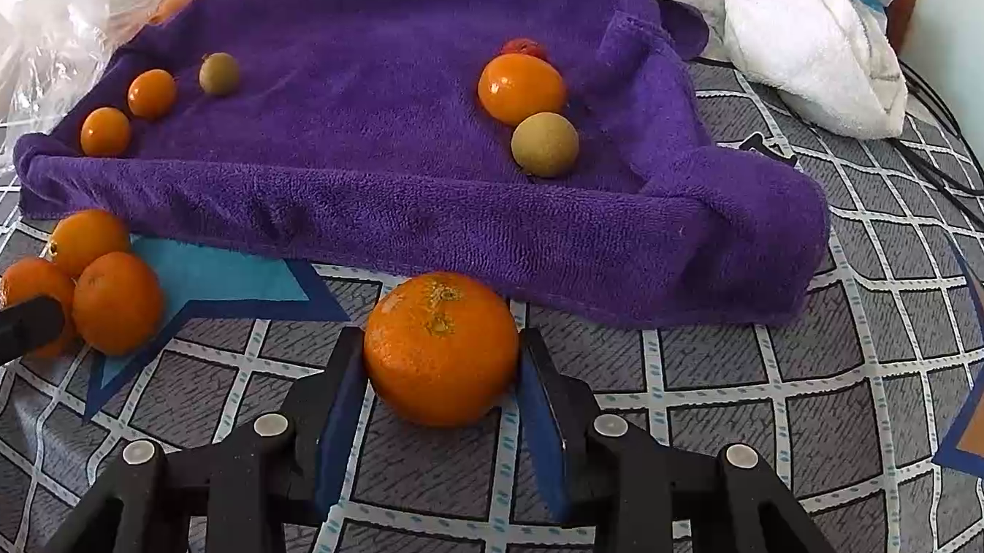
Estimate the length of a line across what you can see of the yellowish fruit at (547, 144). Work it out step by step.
Physical size ≈ 2.5 cm
Endpoints: (511, 144), (578, 144)
Apparent size = 578 − 511 = 67 px
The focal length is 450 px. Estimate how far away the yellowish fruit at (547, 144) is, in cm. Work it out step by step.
Depth = focal length × physical size ÷ apparent size = 450 × 2.5 ÷ 67 = 16.8 cm
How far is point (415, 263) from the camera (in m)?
0.14
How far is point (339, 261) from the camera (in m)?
0.15
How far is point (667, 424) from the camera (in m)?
0.11
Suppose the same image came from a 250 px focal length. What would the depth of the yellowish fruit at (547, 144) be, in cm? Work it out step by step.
Depth = focal length × physical size ÷ apparent size = 250 × 2.5 ÷ 67 = 9.3 cm
